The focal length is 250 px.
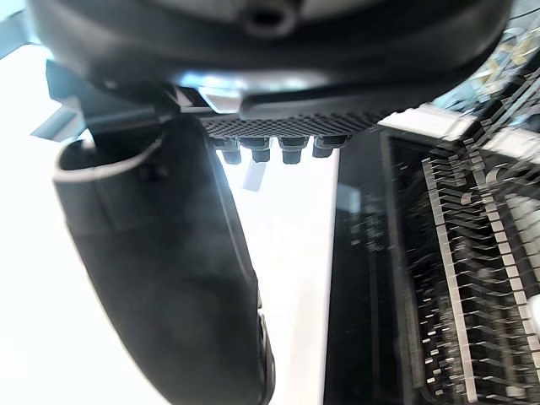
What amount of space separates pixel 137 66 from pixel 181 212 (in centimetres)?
2.7

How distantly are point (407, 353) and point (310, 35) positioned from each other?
394 millimetres

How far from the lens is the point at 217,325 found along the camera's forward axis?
63 mm

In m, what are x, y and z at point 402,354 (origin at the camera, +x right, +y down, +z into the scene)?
(0.163, 0.188, 0.321)

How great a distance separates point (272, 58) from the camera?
41 mm

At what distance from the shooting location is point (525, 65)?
1.378 ft

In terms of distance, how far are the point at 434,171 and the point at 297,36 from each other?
59.9 cm

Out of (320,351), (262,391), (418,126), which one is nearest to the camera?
(262,391)

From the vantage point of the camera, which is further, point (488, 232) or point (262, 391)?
point (488, 232)

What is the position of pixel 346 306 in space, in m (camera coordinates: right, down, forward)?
(0.095, 0.132, 0.334)

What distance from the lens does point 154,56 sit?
4.0 centimetres

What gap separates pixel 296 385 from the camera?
0.26 metres

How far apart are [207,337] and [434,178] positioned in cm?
58.4

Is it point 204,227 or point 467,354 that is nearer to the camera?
point 204,227

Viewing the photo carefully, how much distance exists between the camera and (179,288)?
56mm

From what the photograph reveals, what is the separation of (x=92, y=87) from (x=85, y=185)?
0.02 metres

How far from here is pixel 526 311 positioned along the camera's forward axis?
14.57 inches

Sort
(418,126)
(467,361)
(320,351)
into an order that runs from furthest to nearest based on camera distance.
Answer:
1. (418,126)
2. (467,361)
3. (320,351)

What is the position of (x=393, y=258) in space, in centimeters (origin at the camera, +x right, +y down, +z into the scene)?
(18.6, 8.1, 39.4)

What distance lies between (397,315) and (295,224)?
0.611 ft

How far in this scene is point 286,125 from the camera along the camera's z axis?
0.255ft

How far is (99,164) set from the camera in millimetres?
47

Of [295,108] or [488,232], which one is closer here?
[295,108]
